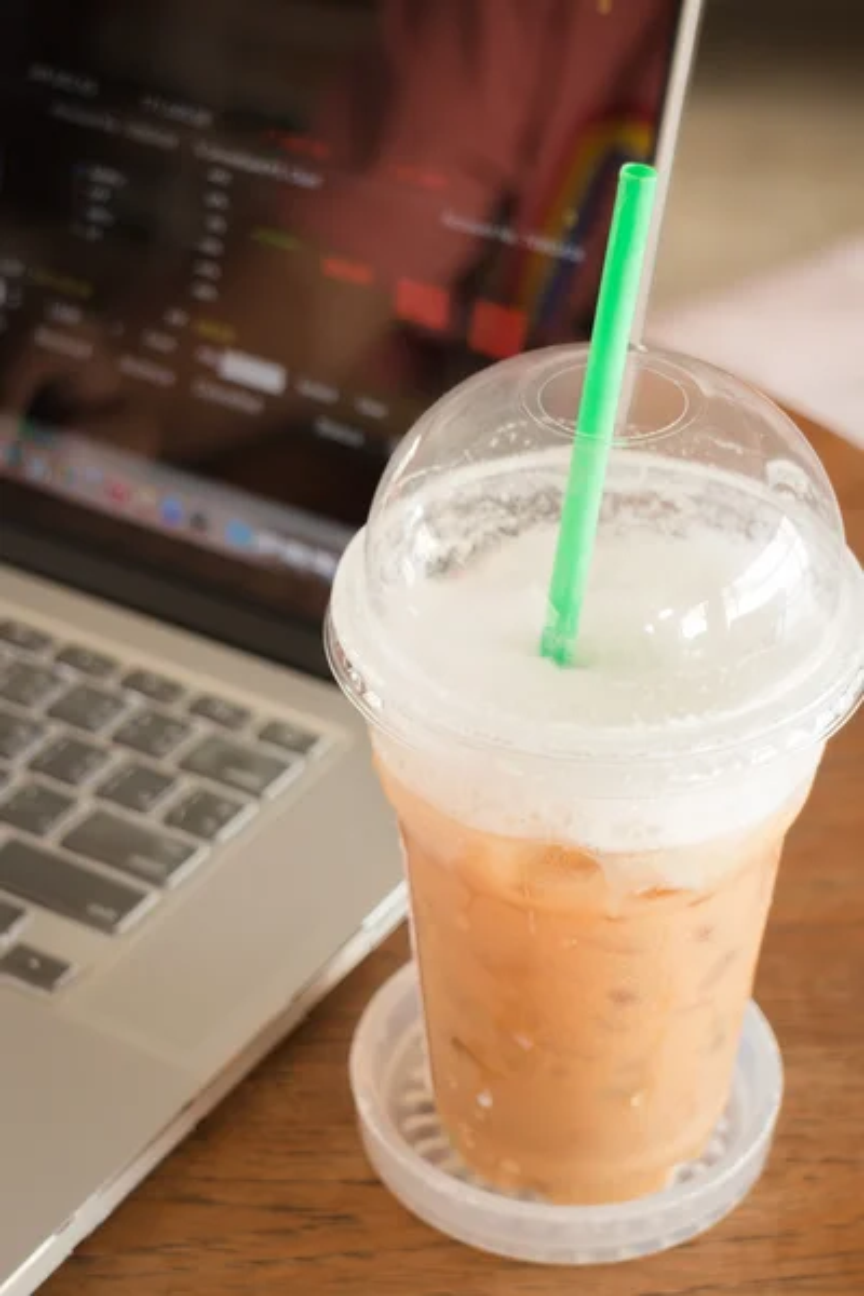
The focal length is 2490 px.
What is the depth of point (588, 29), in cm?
57.2
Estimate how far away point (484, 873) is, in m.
0.495
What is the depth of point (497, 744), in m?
0.469
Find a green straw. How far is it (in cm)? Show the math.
Position in the image: (597, 409)
Opposite edges: (558, 664), (640, 167)
Apparent size = √((640 − 558)² + (664 − 167)²) = 504 px
Actual size ≈ 9.5 cm
Distance = focal length × actual size ÷ apparent size = 2490 × 9.5 ÷ 504 = 46.9 cm
